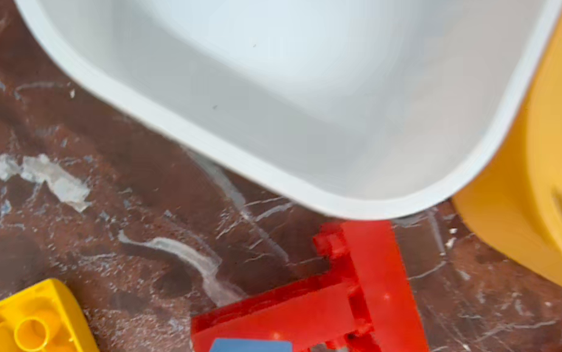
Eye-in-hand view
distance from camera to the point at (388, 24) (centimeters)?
20.7
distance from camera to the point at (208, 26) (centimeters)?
19.0
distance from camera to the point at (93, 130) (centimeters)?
17.6
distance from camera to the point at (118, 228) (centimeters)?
17.3
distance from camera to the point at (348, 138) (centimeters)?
19.6
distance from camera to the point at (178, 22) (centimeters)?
18.7
